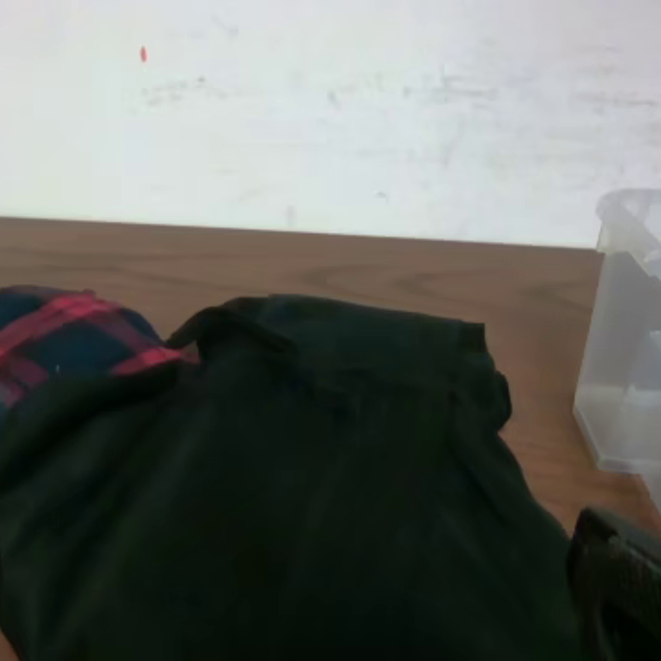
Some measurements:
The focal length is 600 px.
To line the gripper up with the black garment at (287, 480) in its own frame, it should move 1 cm right and 11 cm down.
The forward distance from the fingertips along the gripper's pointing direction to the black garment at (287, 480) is 14 cm.
